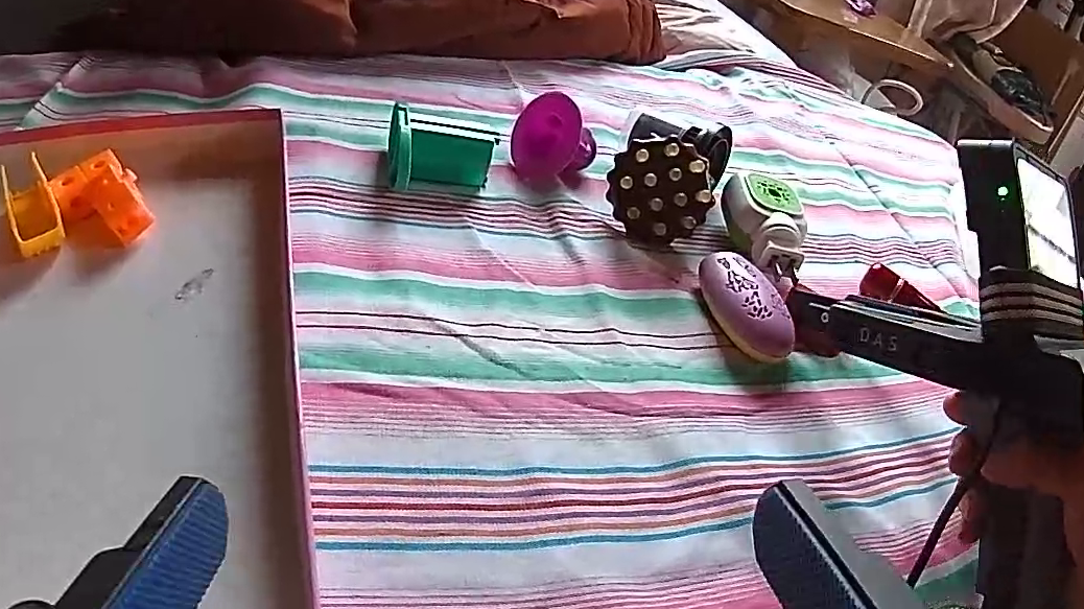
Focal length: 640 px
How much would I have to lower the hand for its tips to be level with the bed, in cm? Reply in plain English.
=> The tips are 9.2 centimeters up.
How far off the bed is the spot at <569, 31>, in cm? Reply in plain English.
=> It's 3.2 centimeters up.
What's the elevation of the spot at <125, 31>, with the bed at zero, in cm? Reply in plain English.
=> Its height is 2.2 centimeters.
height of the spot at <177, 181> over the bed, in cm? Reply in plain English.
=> Its height is 0.0 centimeters.
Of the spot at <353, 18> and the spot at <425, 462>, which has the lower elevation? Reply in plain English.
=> The spot at <425, 462> is lower.
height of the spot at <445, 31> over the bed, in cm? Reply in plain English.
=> It's 2.8 centimeters up.
